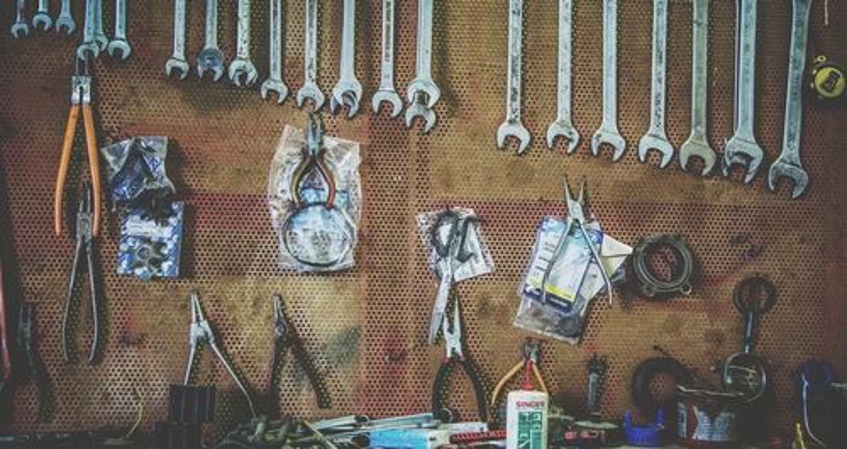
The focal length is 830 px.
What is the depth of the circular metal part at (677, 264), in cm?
234.6
